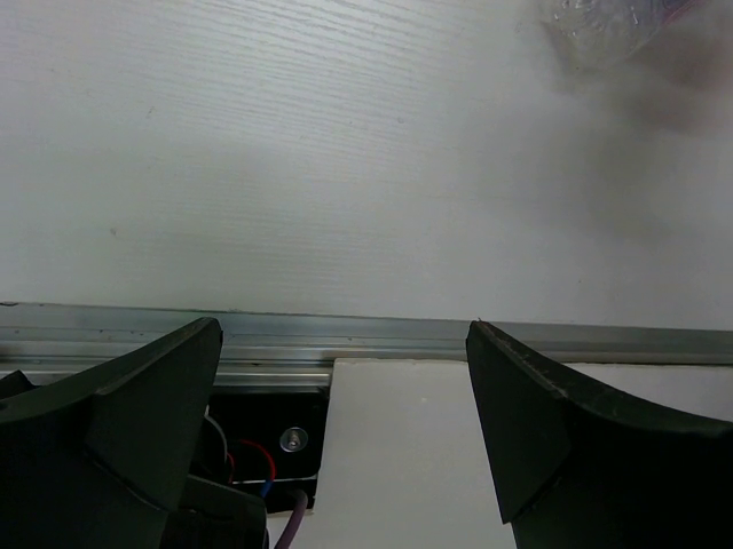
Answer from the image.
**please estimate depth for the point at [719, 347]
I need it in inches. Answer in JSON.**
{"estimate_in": 16.1}

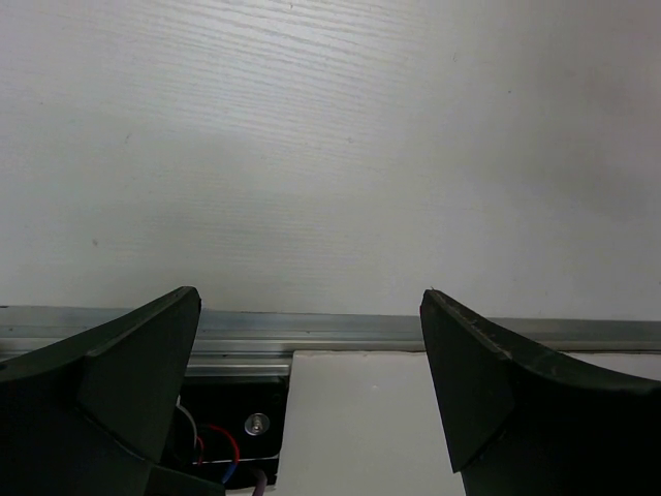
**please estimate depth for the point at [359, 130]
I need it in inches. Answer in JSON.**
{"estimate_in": 11.3}

